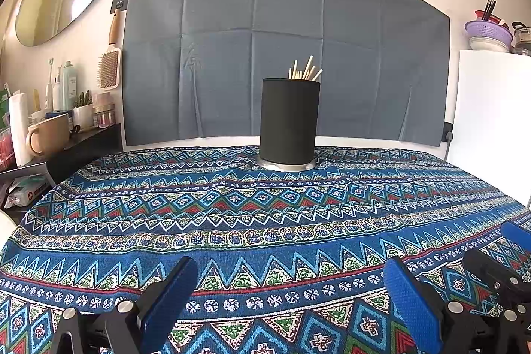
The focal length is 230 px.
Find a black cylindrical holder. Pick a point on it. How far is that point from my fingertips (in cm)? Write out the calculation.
Where the fingertips would meet: pixel (288, 253), depth ≈ 13.1 cm
Black cylindrical holder: pixel (289, 102), depth ≈ 37.1 cm
Ahead = object depth − fingertip depth = 37.1 − 13.1 = 24.0 cm
Right of the fingertips ≈ 0.0 cm
Down from the fingertips ≈ -19.1 cm
Straight-line distance = √(ahead² + right² + down²) = √(24.0² + 0.0² + (-19.1)²) = 30.7 cm
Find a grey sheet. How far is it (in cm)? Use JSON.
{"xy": [214, 23], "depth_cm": 47.5}
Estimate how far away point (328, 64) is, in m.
0.60
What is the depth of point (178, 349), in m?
0.11
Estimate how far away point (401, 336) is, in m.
0.13
